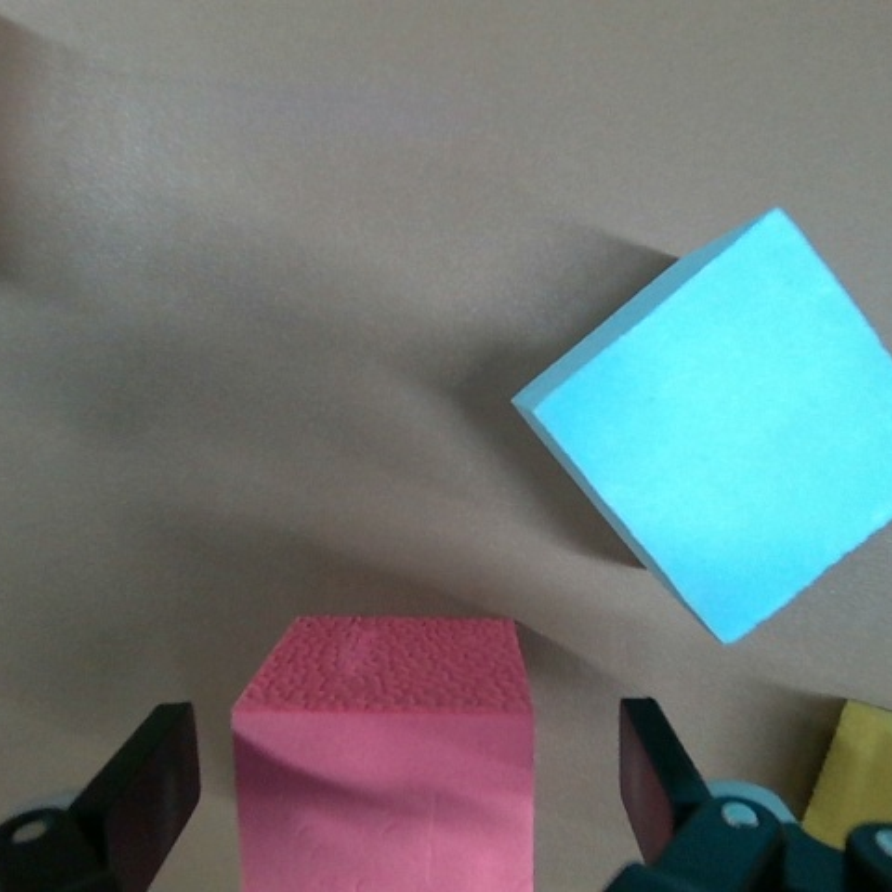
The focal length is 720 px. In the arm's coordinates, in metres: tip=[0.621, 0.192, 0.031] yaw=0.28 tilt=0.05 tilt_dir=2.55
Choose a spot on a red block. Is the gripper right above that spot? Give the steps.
Red block: at (381, 755)
Going straight down, the gripper lands at: (410, 710)
Error right in the picture ≈ -0.003 m
Error up in the picture ≈ 0.003 m
Picture right, in the arm's axes = (cos(yaw), sin(yaw)) = (cos(0.28), sin(0.28)) = (0.961, 0.276)
Picture up, in the arm's axes = (-sin(yaw), cos(yaw)) = (-0.276, 0.961)
Move = error right · picture right + error up · picture up = -0.003 · (0.961, 0.276) + 0.003 · (-0.276, 0.961) = (-0.004, 0.002) m
New position = tip + move = (0.621, 0.192) + (-0.004, 0.002) = (0.617, 0.194) m
Distance to move = √((-0.004)² + 0.002²) = 0.004 m
Lined up (within 0.02 m)? 0.004 < 0.02, so yes
